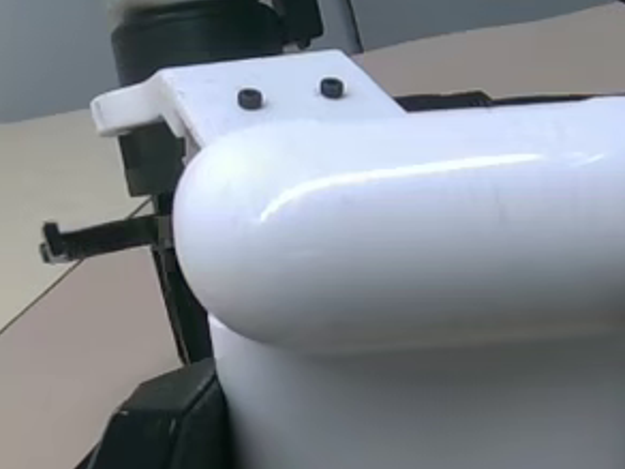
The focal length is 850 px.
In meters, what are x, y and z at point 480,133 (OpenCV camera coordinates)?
(0.015, -0.009, 0.074)

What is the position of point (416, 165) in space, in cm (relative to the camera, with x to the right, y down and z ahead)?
(0.9, -0.6, 7.3)

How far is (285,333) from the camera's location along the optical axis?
7.6cm

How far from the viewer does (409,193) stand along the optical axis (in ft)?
0.236

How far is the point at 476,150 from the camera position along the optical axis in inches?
2.87

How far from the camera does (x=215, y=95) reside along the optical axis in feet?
0.644

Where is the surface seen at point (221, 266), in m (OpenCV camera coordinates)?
(-0.008, 0.003, 0.074)

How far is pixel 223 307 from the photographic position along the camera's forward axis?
0.250 feet

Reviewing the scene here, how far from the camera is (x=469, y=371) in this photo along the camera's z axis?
0.082 meters

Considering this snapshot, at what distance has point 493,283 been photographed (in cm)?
7.2

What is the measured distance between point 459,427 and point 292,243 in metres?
0.028

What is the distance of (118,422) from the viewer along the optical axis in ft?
0.253

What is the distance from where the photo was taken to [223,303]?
0.076 meters
